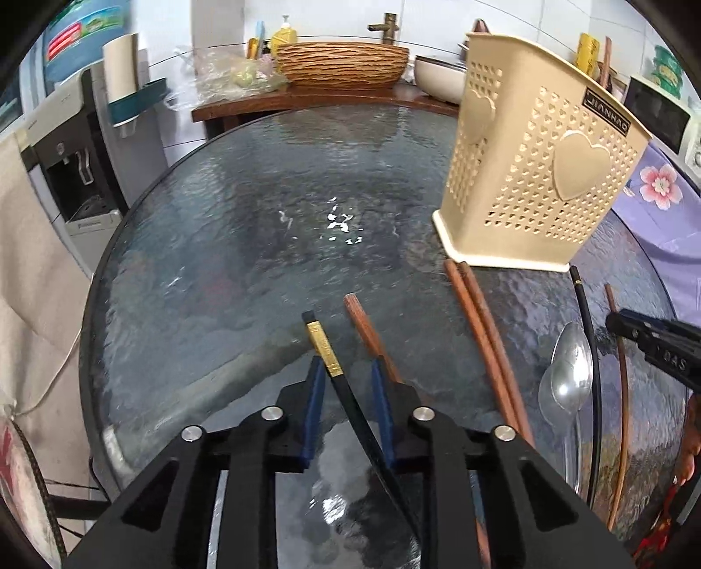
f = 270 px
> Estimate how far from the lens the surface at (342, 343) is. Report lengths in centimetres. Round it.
14
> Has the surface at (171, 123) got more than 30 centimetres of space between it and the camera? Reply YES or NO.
YES
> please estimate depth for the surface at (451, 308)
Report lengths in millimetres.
159
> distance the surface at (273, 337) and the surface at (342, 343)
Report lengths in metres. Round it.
0.04
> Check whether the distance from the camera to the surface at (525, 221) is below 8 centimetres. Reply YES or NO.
NO
